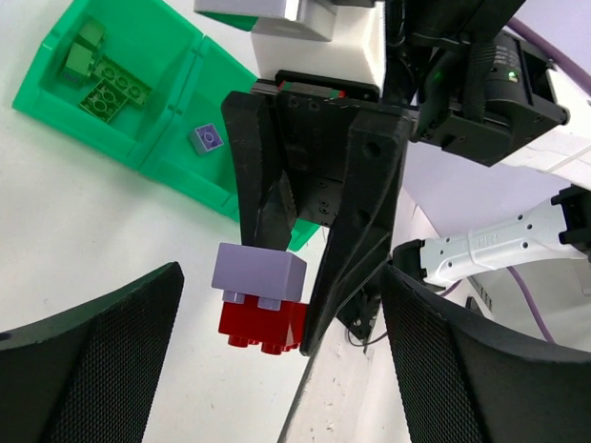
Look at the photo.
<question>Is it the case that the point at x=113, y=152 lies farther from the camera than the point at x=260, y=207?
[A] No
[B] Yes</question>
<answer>[B] Yes</answer>
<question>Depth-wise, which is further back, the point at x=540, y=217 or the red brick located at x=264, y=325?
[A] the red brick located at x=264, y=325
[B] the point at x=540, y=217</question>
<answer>[B] the point at x=540, y=217</answer>
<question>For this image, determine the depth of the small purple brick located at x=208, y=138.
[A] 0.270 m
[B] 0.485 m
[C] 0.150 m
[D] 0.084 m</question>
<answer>[B] 0.485 m</answer>
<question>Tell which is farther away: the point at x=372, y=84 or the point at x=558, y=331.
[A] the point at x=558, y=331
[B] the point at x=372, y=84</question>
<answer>[A] the point at x=558, y=331</answer>
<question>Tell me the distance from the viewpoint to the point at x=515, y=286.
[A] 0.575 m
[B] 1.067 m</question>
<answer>[B] 1.067 m</answer>
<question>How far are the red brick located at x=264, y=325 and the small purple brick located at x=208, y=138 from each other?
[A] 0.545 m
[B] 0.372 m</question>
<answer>[B] 0.372 m</answer>
